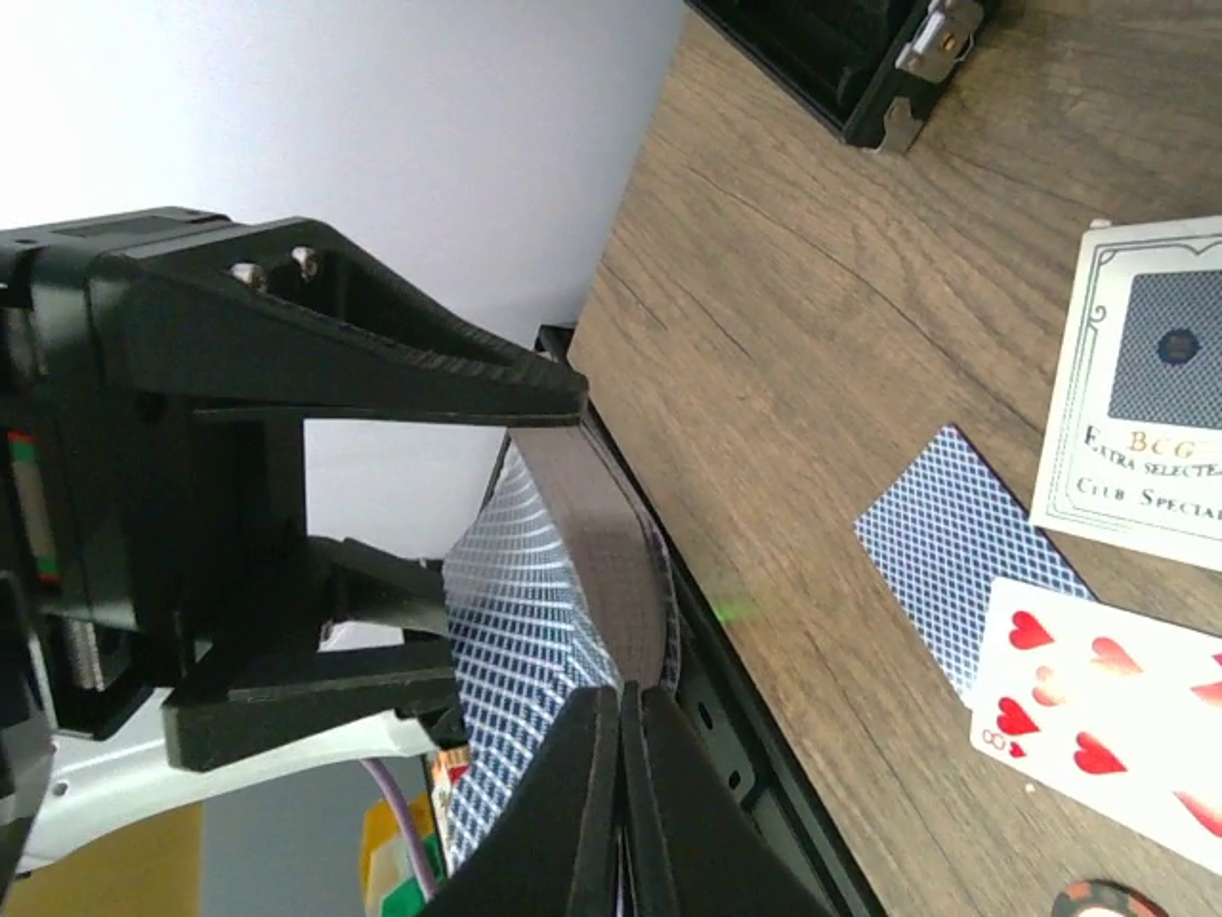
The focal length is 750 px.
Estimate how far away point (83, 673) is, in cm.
14.5
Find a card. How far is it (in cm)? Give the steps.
Position in the image: (1096, 696)
Endpoints: (1086, 802), (1139, 616)
Span in the image = √((1139 - 1086)² + (802 - 616)²) = 193 px
True span ≈ 6.1 cm
Depth = focal length × true span / span in the image = 750 × 6.1 / 193 = 23.7 cm
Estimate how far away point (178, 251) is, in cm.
12.1
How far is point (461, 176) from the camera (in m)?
0.527
